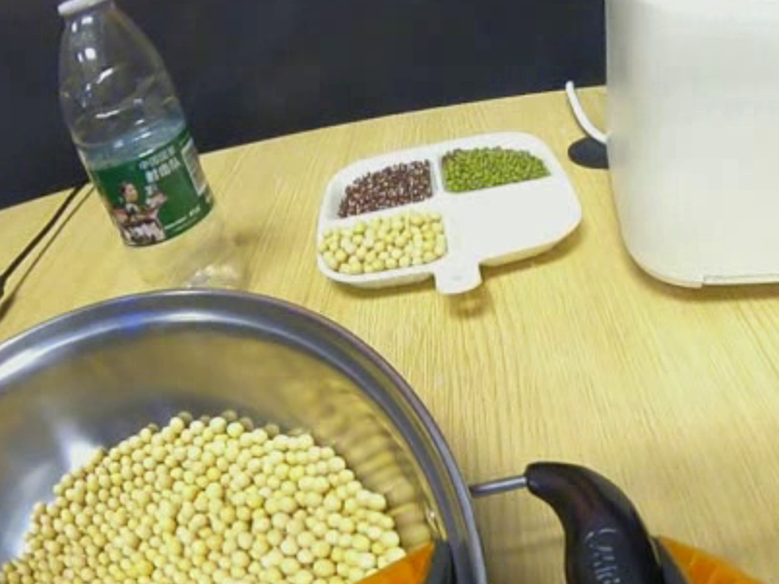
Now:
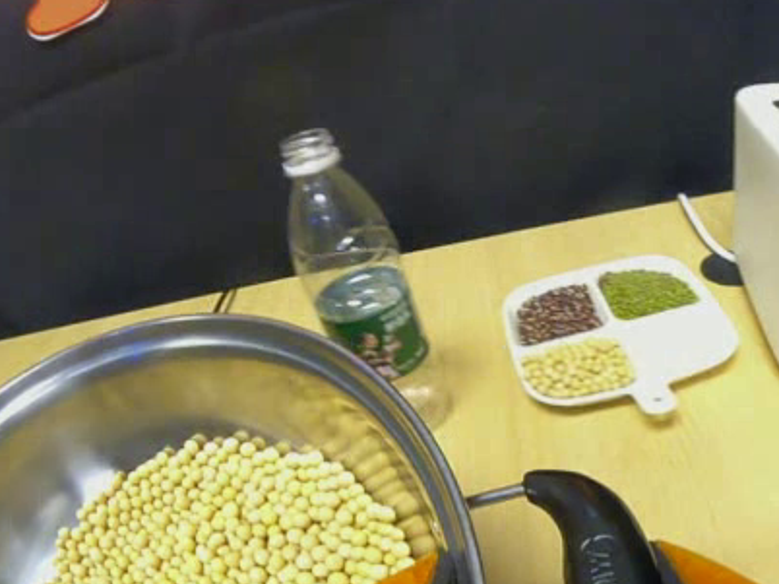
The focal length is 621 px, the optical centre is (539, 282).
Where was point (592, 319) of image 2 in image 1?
[422, 194]
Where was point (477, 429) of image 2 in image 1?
hidden
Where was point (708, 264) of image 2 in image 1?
[577, 147]
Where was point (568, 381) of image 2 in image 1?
[363, 254]
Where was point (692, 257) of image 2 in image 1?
[561, 139]
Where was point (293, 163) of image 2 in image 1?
[65, 1]
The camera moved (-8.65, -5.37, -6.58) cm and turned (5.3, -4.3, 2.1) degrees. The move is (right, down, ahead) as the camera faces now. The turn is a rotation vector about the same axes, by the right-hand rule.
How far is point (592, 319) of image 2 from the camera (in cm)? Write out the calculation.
Same point in image 1: (422, 194)
Lens distortion: too large to triangulate
Depth ≈ 46.4 cm
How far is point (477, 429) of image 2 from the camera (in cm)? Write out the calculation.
Same point in image 1: hidden, so can't triangulate
Depth ≈ 39.7 cm
